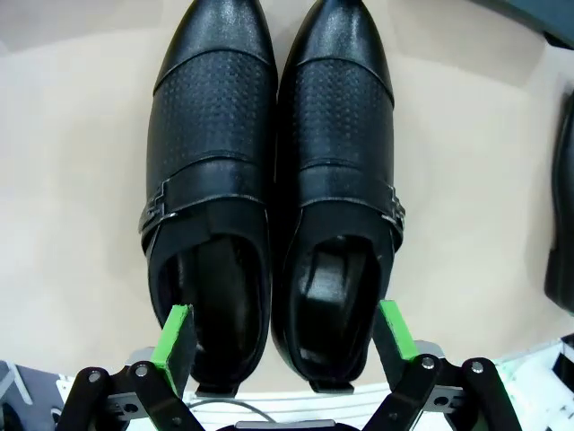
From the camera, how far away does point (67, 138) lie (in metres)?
0.217

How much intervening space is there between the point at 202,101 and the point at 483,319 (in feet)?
1.162

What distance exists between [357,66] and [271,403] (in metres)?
0.480

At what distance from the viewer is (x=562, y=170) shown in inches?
10.53

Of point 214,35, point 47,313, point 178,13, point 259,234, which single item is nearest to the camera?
point 259,234

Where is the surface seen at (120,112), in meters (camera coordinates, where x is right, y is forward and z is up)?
(-0.128, 0.220, 0.083)

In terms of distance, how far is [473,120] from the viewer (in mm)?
258

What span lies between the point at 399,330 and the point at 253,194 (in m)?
0.094

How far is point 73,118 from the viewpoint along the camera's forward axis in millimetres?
215

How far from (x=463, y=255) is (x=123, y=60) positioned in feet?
1.144

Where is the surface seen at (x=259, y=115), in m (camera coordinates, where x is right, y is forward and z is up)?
(-0.015, 0.180, 0.060)

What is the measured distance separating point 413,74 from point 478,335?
0.291 metres

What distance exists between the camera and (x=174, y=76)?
181 mm

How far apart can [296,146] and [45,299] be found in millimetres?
271

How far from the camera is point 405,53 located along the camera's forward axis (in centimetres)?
23.7

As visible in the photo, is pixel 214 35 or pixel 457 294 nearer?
pixel 214 35

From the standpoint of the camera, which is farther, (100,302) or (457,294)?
(457,294)

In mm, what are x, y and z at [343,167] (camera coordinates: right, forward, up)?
(31, 171, 28)

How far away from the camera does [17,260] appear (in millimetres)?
232

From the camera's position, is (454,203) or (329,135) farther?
(454,203)

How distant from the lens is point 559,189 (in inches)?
10.89

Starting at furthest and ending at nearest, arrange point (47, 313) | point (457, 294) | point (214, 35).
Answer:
point (457, 294) > point (47, 313) > point (214, 35)

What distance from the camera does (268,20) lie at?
0.218 m
